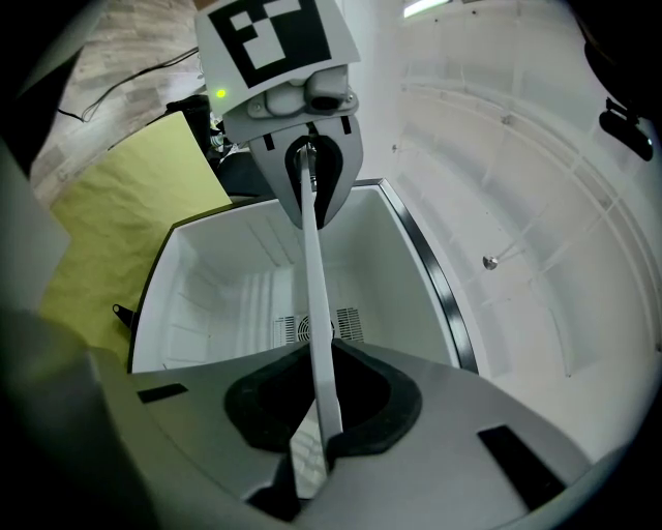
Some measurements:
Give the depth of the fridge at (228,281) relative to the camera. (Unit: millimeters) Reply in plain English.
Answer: The distance from the camera to the fridge at (228,281) is 383 millimeters.
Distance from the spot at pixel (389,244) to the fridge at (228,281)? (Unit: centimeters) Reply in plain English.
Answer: The Euclidean distance from the fridge at (228,281) to the spot at pixel (389,244) measures 40.6 centimeters.
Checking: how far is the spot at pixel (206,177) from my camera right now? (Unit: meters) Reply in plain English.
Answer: The z-distance from the camera to the spot at pixel (206,177) is 0.405 meters.
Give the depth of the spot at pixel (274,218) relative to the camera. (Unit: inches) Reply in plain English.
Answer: The depth of the spot at pixel (274,218) is 10.7 inches.
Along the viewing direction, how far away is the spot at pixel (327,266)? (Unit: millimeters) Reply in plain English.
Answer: The estimated depth of the spot at pixel (327,266) from the camera is 409 millimeters.
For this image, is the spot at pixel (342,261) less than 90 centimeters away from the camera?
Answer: Yes.
